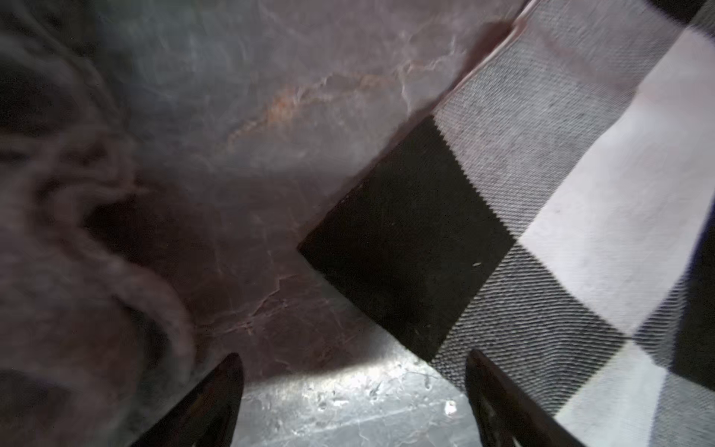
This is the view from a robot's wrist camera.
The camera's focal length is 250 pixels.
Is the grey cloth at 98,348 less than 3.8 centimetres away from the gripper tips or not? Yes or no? No
